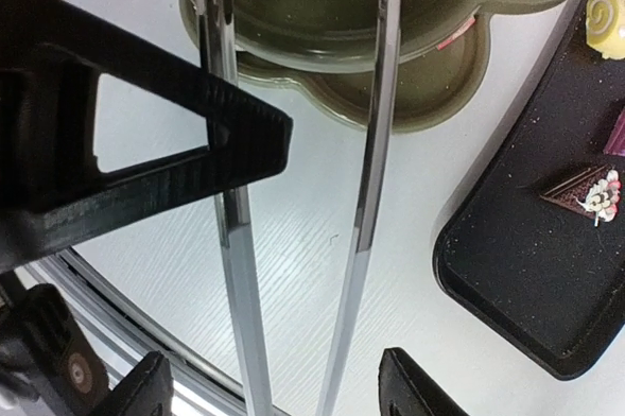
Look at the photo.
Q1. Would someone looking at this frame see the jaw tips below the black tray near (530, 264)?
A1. Yes.

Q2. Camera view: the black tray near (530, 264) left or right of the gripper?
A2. The answer is right.

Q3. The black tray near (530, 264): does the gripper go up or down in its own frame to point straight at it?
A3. It's down.

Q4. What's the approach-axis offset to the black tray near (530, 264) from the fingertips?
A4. Still 13.7 centimeters.

